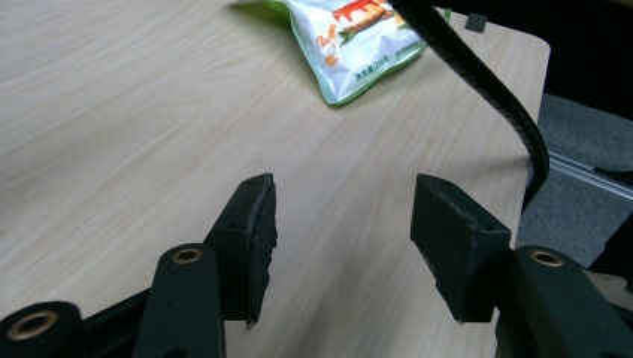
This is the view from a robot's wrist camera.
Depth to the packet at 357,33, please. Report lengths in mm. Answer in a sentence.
Seen from the camera, the packet at 357,33 lies at a depth of 259 mm.
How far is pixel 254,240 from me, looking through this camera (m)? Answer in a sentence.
The depth of pixel 254,240 is 0.074 m.
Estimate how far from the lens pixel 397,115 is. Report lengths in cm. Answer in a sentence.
The camera is separated from pixel 397,115 by 25.2 cm.
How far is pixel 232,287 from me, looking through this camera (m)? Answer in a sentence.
From the viewpoint of this photo, pixel 232,287 is 0.073 m away.
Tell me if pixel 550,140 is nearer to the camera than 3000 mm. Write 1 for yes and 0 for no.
1
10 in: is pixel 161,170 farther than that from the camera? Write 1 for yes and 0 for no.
0
